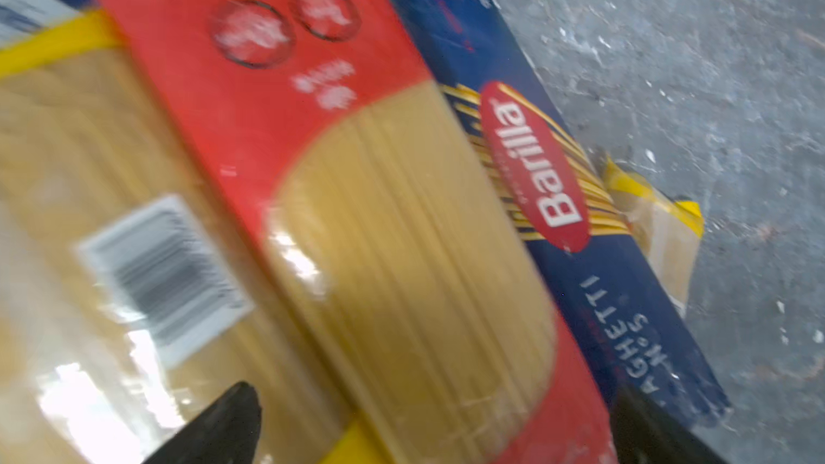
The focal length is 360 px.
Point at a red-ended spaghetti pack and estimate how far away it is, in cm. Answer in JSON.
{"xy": [256, 19], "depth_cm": 10.9}
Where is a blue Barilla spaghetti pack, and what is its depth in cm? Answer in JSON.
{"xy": [632, 335], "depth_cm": 16.6}
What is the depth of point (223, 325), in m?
0.104
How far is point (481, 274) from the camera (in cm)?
12.7
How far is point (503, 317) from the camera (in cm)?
12.7
